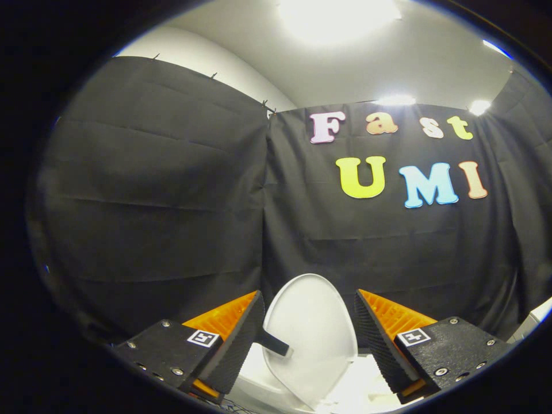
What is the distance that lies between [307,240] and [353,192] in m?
0.459

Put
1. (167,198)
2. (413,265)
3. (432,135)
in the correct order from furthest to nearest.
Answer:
(432,135) > (413,265) > (167,198)

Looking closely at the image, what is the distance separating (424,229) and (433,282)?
15.56 inches

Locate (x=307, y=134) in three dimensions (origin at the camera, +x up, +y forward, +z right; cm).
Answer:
(64.8, 135.5, 22.5)

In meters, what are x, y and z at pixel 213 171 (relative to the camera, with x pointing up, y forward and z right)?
(0.218, 0.951, -0.341)

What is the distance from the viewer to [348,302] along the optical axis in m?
0.903

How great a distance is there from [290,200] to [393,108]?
1.309 m

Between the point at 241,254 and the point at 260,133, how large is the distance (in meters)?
1.015

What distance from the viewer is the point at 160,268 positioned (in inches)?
24.15

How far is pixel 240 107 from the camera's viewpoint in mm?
1199

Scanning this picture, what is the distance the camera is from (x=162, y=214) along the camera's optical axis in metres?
0.684

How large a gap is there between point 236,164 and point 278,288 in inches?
35.08

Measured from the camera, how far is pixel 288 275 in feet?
3.408

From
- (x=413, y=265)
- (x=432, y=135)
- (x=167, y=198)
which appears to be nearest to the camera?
(x=167, y=198)

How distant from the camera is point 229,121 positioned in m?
1.103

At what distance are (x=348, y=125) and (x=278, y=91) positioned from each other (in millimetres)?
1790

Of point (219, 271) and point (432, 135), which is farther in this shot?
point (432, 135)

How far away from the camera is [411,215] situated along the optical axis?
0.934 m

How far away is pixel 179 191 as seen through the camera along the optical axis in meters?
0.771

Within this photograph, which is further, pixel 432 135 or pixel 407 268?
pixel 432 135

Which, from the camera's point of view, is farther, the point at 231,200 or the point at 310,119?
the point at 310,119

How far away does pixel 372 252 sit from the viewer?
3.152 feet

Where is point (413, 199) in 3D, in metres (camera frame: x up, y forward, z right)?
(0.064, 0.956, 0.858)
